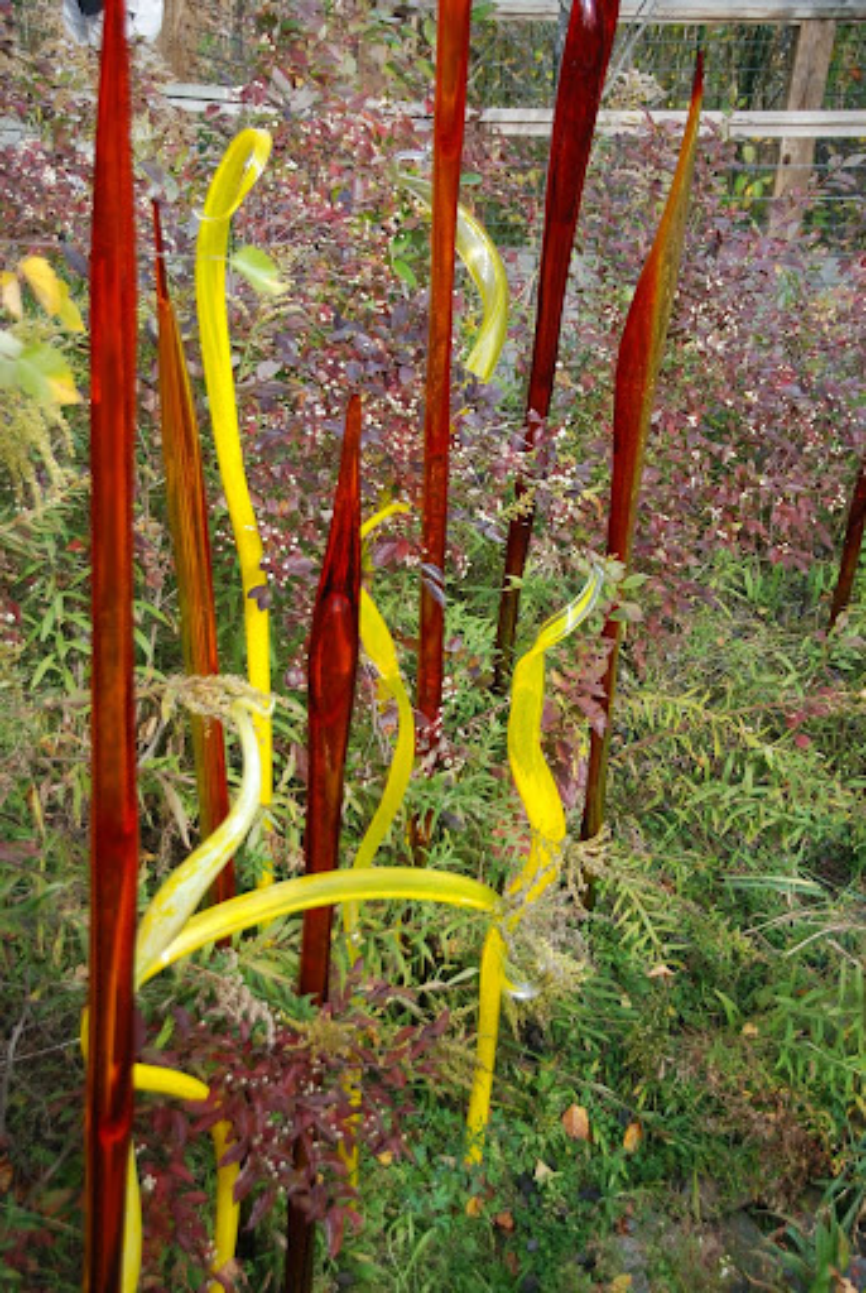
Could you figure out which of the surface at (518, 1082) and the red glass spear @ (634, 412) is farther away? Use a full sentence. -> Of the surface at (518, 1082) and the red glass spear @ (634, 412), the one farther from the camera is the surface at (518, 1082).
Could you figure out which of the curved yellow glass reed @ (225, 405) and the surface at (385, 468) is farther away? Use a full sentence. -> Of the curved yellow glass reed @ (225, 405) and the surface at (385, 468), the one farther from the camera is the surface at (385, 468).
